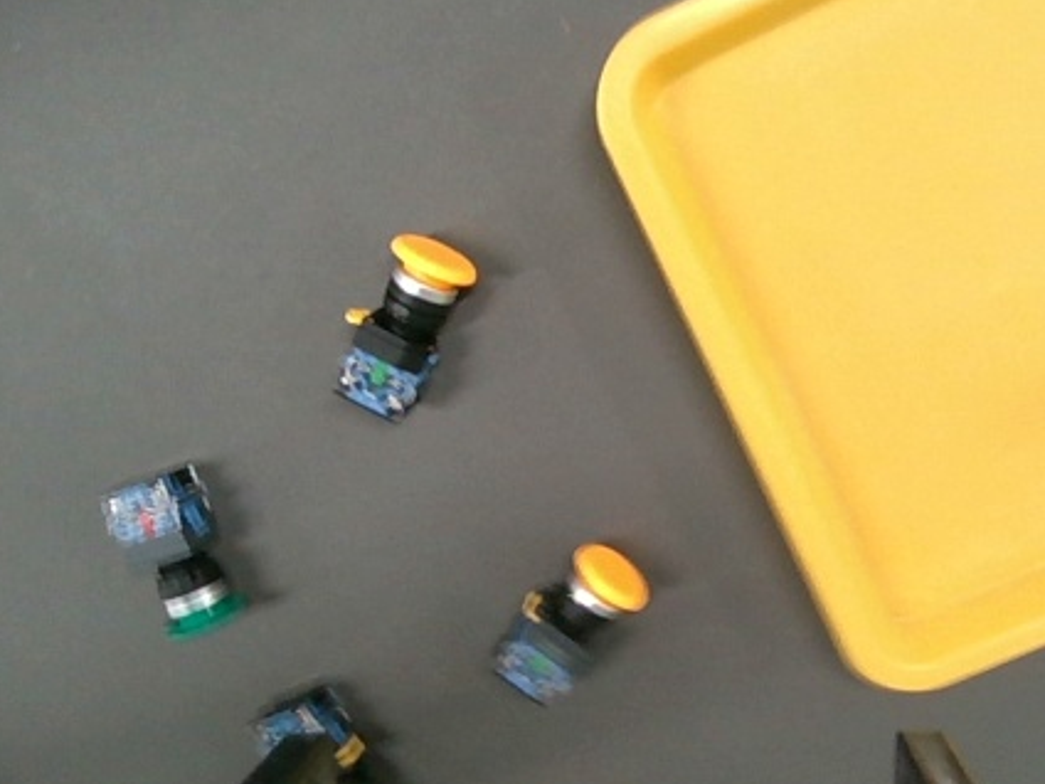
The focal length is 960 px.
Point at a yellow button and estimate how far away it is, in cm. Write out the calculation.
Position in the image: (437, 265)
Edge pixels: (391, 241), (472, 282)
Size in the image = √((472 − 391)² + (282 − 241)²) = 91 px
True size ≈ 3.8 cm
Depth = focal length × true size / size in the image = 960 × 3.8 / 91 = 40.1 cm
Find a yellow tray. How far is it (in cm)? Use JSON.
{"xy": [967, 166], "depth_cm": 42.0}
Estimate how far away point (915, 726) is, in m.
0.501
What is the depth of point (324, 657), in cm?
49.0
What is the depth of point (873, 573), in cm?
47.5
